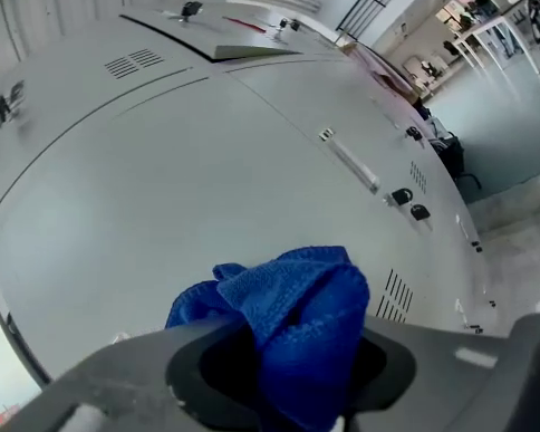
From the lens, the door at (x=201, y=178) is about 0.123 m away.
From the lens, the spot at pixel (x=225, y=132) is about 0.145 m away.
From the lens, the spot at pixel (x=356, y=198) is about 0.175 m away.
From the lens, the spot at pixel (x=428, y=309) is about 0.164 m away.
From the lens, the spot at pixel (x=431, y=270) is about 0.192 m away.
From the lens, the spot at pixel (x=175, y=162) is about 0.120 m away.
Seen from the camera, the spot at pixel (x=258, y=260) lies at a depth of 0.117 m.
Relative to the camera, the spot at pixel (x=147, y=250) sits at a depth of 0.095 m.
